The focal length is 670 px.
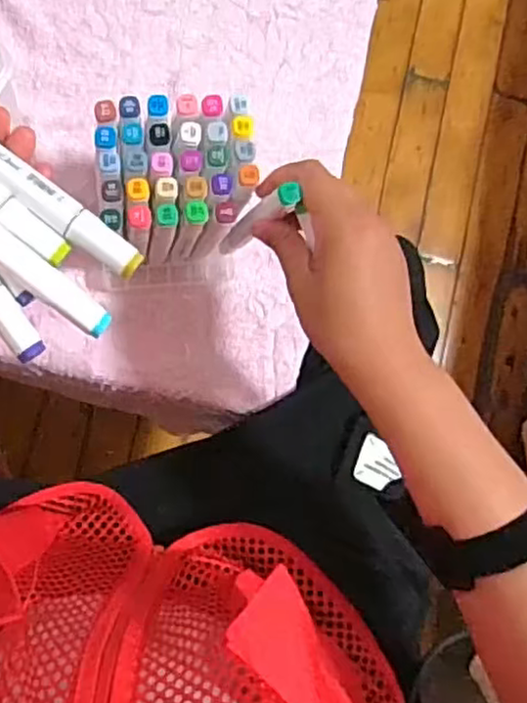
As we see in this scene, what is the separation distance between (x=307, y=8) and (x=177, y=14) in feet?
0.380

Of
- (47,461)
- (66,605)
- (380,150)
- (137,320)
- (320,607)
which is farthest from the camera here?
(380,150)

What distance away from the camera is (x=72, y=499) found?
514 mm

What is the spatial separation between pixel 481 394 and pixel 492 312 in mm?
134

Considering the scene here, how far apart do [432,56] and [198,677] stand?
3.562 ft

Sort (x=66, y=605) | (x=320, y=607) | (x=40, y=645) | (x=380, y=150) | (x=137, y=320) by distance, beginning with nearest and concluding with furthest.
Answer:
(x=40, y=645), (x=66, y=605), (x=320, y=607), (x=137, y=320), (x=380, y=150)

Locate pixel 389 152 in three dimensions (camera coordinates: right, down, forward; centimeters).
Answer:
(20.1, -32.5, 111.0)

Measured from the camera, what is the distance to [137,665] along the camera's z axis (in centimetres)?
33.5

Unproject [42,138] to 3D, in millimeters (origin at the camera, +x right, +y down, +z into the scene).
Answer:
(-185, -179, 533)

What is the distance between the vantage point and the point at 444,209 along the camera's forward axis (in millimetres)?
1131

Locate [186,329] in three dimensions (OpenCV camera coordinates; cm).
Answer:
(-6.5, -1.8, 55.5)

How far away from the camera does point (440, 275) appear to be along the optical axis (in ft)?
3.680

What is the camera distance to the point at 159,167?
40.2cm

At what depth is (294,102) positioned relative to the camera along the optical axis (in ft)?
1.914

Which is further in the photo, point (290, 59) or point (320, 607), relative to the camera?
point (290, 59)

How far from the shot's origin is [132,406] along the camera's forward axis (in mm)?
726

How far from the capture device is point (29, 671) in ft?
1.030

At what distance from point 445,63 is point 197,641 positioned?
1063mm

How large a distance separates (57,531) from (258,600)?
19.2 cm

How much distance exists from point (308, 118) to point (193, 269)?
170mm

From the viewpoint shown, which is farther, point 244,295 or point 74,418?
point 74,418

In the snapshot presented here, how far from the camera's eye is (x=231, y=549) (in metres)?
0.490

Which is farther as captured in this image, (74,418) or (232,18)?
(74,418)
